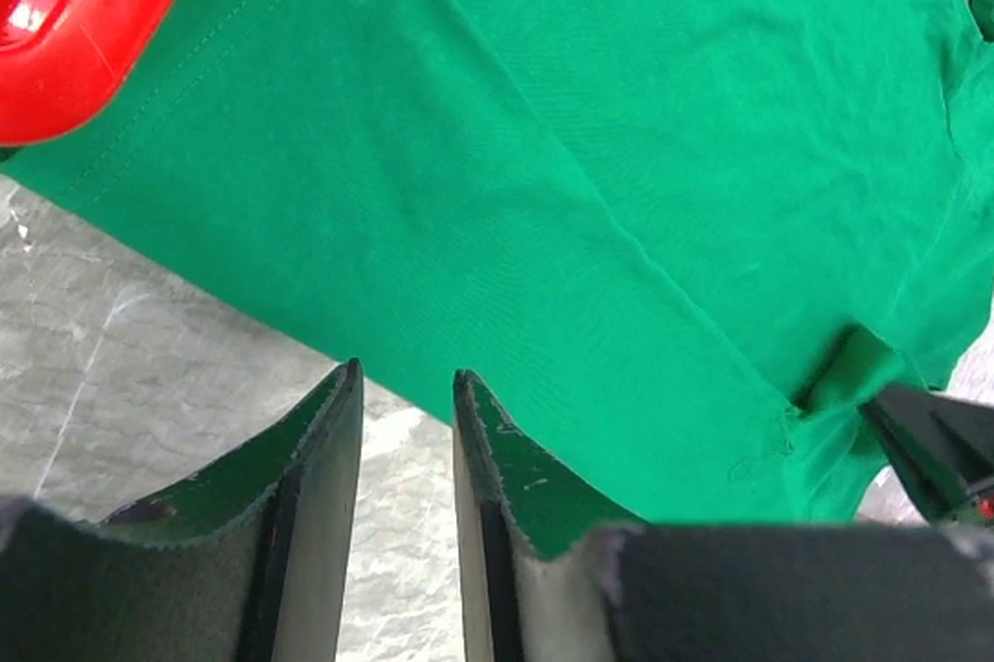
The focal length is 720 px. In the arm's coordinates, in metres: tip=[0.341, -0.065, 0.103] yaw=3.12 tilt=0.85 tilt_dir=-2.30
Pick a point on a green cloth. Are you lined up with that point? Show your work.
Green cloth: at (644, 142)
Where the gripper would land if it went straight down: (247, 293)
Error right in the picture: about 0.175 m
Error up in the picture: about 0.041 m
Picture right, in the arm's axes = (cos(yaw), sin(yaw)) = (cos(3.12), sin(3.12)) = (-1.000, 0.022)
Picture up, in the arm's axes = (-sin(yaw), cos(yaw)) = (-0.022, -1.000)
Move = error right * picture right + error up * picture up = 0.175 * (-1.000, 0.022) + 0.041 * (-0.022, -1.000) = (-0.176, -0.037) m
Goal = tip + move = (0.341, -0.065) + (-0.176, -0.037) = (0.165, -0.102) m
Length of the move = sqrt((-0.176)^2 + (-0.037)^2) = 0.180 m
Lined up (within 0.02 m)? 0.180 >= 0.02, so no
